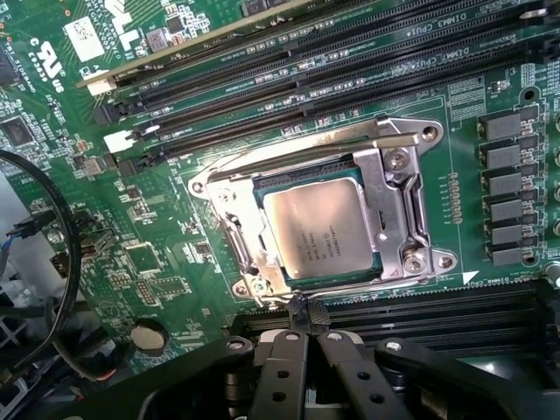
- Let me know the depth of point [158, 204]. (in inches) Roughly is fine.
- 6 in.
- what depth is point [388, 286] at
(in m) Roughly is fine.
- 0.15 m.
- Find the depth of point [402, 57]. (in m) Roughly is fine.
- 0.11 m.
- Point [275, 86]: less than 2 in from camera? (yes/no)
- No.
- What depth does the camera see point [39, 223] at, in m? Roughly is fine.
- 0.16 m.
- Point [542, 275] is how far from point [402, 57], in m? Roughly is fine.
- 0.11 m.
